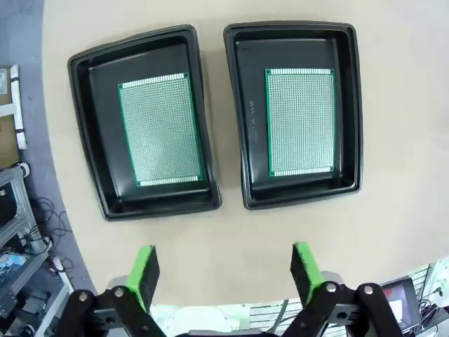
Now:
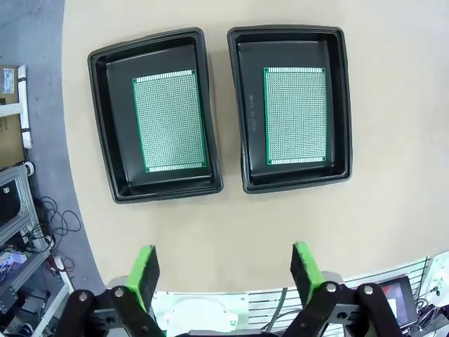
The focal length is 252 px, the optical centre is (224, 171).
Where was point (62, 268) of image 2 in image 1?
[61, 269]
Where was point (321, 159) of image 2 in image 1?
[328, 169]
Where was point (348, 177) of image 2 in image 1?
[357, 189]
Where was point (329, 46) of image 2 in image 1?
[338, 45]
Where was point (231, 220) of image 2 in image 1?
[230, 235]
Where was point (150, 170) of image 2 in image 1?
[141, 184]
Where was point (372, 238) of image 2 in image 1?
[378, 248]
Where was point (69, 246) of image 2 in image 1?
[67, 246]
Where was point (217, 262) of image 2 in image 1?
[216, 277]
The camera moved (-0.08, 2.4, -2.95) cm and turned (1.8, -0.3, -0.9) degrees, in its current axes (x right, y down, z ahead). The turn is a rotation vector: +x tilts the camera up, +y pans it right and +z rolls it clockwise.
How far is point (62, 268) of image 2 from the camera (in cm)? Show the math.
In image 1: (61, 269)
Lens distortion: too large to triangulate
Depth by eye ≈ 142.3 cm
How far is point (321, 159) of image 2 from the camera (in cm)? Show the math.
In image 1: (328, 169)
Lens distortion: too large to triangulate
Depth by eye ≈ 31.4 cm
